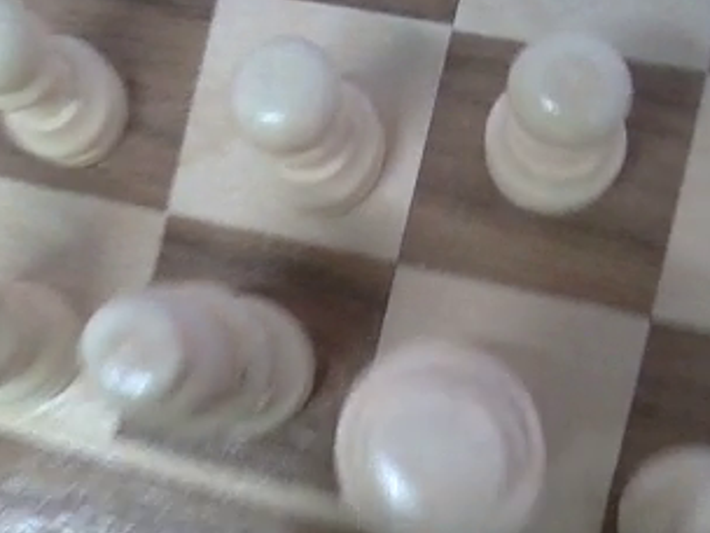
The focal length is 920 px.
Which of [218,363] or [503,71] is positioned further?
[503,71]

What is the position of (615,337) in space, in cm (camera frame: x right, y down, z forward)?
(3.0, 0.8, 10.8)

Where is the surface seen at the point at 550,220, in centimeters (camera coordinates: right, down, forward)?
(2.3, -0.5, 11.1)

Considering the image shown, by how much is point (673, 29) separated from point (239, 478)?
75 mm

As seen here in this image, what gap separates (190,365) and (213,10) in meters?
0.062

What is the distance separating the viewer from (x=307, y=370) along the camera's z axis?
0.355ft

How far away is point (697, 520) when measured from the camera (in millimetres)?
77

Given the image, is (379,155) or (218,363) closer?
(218,363)

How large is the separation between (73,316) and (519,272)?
0.057 metres

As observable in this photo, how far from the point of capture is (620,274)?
10.9cm

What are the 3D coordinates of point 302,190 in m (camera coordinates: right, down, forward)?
(-0.006, -0.009, 0.108)

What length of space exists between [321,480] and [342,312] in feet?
0.068

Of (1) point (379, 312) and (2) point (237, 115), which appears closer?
(2) point (237, 115)

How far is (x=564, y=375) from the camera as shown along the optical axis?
108 millimetres

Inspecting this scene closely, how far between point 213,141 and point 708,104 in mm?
60

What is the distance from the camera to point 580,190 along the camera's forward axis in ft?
0.342

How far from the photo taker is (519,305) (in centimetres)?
11.0

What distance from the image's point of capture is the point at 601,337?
10.8 cm

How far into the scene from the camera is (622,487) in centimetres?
10.6

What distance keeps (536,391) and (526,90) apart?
38 mm

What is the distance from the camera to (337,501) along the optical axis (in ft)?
0.361
